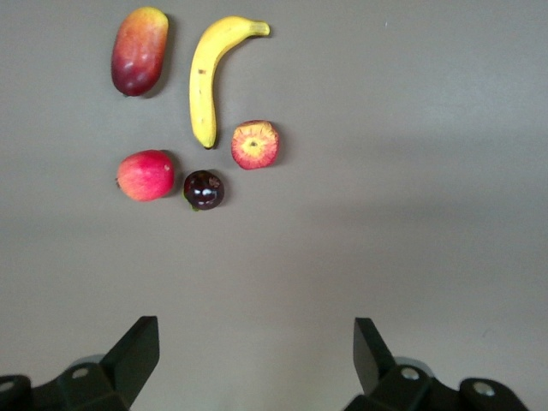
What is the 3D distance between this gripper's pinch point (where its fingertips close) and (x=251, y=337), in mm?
466

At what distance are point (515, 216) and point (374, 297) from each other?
255 millimetres

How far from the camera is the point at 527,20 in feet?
1.47

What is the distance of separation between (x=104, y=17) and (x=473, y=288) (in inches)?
28.04

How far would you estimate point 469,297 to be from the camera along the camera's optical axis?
0.55 m

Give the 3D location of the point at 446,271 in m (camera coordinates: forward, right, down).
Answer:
(0.544, 0.280, 0.102)

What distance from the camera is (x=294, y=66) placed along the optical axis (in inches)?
18.86

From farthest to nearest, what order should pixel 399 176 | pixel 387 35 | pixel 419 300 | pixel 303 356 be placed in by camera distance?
pixel 303 356 > pixel 419 300 > pixel 399 176 > pixel 387 35

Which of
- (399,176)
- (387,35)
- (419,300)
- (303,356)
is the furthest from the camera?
(303,356)

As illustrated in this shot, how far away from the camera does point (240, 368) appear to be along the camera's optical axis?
615mm

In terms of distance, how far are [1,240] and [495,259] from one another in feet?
2.74

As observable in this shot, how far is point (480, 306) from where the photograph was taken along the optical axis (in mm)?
557

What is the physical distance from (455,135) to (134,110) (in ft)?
1.60

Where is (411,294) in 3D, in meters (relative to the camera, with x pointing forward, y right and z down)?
(0.558, 0.227, 0.145)

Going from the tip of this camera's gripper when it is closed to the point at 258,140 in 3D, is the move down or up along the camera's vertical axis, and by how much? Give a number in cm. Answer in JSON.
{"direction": "up", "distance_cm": 15.4}

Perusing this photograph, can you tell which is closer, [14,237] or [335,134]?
[335,134]

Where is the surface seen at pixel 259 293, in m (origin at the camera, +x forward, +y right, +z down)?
(0.573, -0.029, 0.145)

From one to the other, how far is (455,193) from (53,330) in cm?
74.7

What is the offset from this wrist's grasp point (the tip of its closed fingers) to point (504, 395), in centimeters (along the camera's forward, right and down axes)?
(-7.1, 7.5, -1.0)

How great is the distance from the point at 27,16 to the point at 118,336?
0.54 meters

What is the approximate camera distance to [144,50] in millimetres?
439

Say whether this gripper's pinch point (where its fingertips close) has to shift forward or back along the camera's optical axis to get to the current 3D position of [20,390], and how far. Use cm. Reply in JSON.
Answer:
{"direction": "back", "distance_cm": 6.9}

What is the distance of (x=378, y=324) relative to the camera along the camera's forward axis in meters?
0.57

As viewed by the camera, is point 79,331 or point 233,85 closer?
point 233,85

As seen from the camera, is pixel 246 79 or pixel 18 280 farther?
pixel 18 280

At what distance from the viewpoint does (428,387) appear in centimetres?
9.9

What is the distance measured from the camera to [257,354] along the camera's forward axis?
605 millimetres
